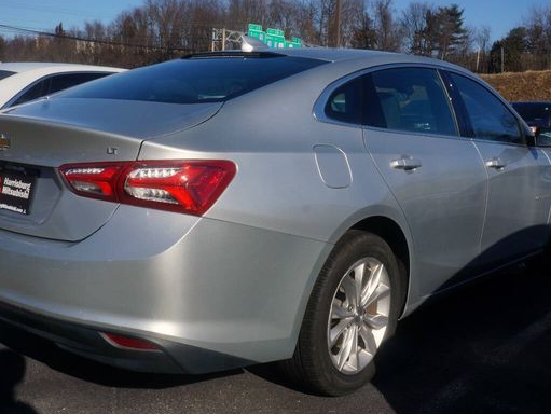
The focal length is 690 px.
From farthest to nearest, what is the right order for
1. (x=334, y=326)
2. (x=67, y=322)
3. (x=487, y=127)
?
1. (x=487, y=127)
2. (x=334, y=326)
3. (x=67, y=322)

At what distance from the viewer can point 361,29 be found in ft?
186

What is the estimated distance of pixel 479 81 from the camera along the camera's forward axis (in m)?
4.75

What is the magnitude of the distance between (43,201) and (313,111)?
1239 mm

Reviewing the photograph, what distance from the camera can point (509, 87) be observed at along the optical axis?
4320 cm

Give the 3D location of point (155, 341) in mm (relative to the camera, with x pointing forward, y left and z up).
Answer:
(2507, 434, -487)

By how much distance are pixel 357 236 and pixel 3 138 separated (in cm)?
160

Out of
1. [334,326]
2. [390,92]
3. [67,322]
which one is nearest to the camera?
[67,322]

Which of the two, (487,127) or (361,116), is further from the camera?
(487,127)

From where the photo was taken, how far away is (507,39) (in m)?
65.1

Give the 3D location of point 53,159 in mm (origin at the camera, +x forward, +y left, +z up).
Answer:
(2707, 870, 188)

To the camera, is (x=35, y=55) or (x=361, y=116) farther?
(x=35, y=55)

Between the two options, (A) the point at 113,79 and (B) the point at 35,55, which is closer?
(A) the point at 113,79

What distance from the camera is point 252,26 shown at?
117 ft

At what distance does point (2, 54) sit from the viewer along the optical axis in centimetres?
6569

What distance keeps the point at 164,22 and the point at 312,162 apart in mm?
61519

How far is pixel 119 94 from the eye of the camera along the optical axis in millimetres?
3269

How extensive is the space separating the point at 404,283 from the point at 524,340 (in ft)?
3.37

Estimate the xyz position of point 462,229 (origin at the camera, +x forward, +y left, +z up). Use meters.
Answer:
(3.99, -1.07, -0.13)

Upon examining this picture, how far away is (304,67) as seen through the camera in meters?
3.46

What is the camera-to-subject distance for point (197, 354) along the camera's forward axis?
259 centimetres

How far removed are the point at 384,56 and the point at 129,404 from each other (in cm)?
229

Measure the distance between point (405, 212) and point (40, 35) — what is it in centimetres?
5430
